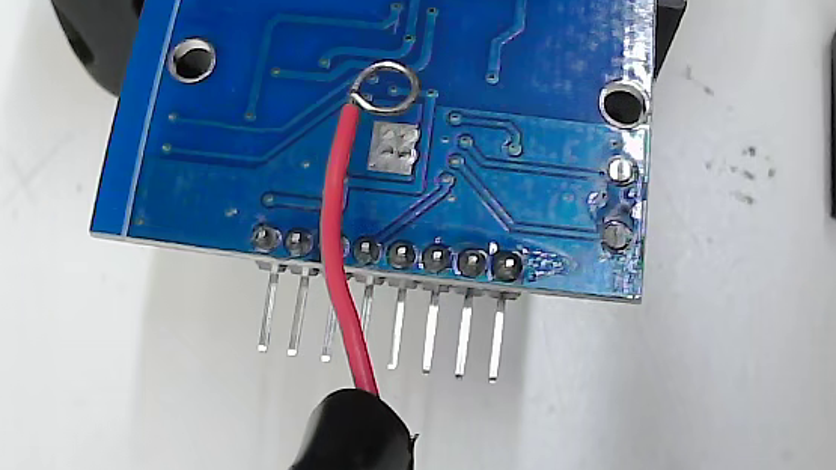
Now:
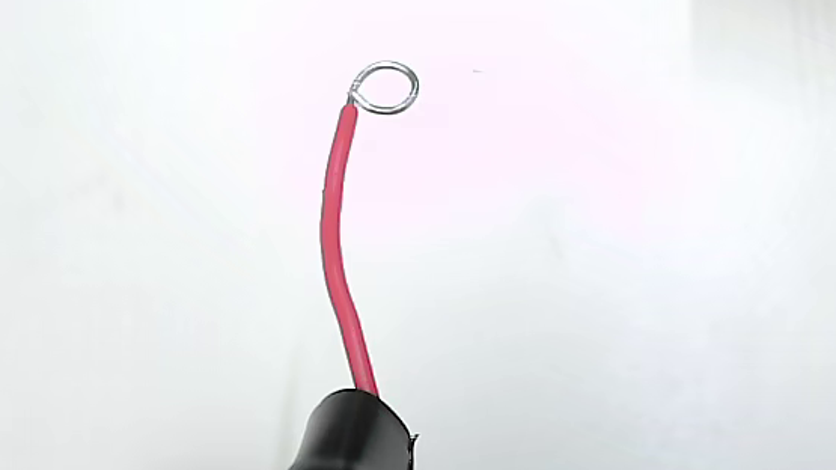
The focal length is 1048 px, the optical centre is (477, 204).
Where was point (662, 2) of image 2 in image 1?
[100, 384]
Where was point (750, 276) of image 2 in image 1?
out of view
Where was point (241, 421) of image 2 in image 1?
out of view
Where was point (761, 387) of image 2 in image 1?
out of view
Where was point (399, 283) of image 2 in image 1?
out of view
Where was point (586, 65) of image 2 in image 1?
[20, 469]
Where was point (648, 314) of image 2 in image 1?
out of view
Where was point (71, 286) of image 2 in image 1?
out of view
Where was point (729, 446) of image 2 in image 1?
out of view
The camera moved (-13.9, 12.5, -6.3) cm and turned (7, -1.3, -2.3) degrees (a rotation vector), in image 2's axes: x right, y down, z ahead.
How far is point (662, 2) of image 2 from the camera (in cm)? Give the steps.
Match in image 1: (100, 384)
Lens distortion: too large to triangulate
Depth by eye ~ 28.8 cm
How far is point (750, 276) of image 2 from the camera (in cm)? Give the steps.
Match in image 1: out of view, so can't triangulate
Depth by eye ~ 25.1 cm
